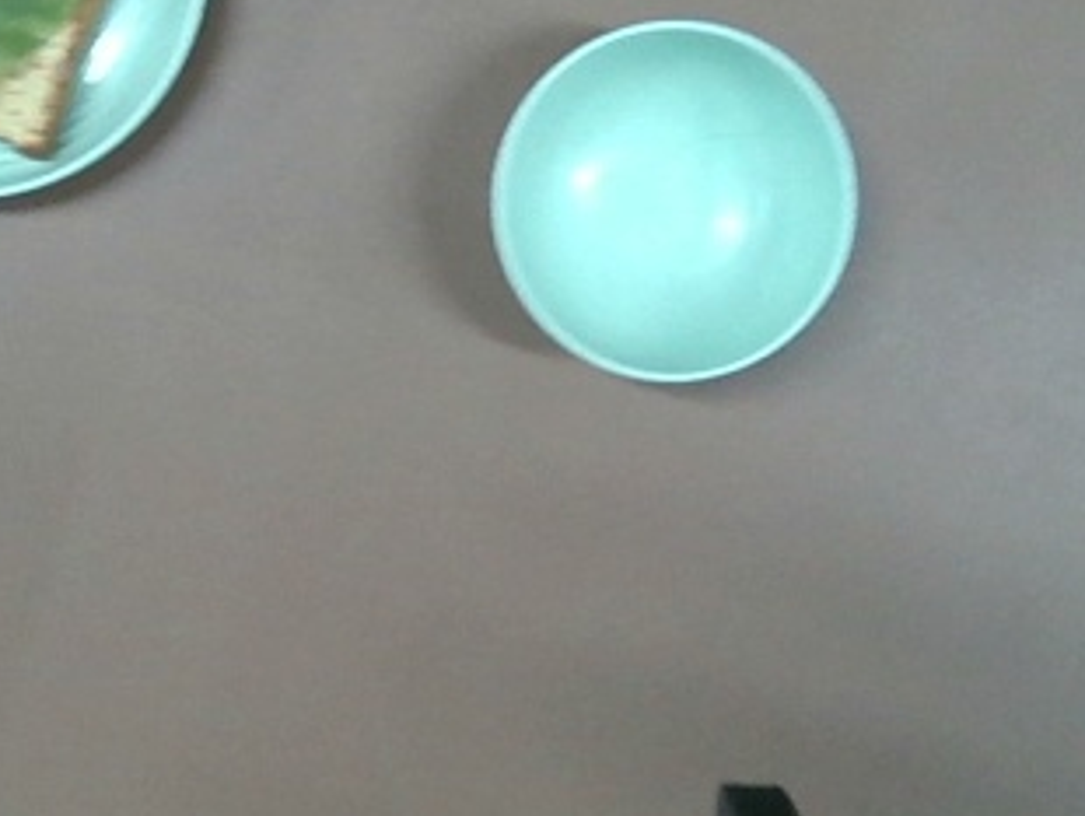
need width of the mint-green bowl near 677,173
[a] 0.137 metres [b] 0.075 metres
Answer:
[a]
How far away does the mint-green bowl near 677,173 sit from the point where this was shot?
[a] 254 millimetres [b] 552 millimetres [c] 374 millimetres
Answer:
[b]
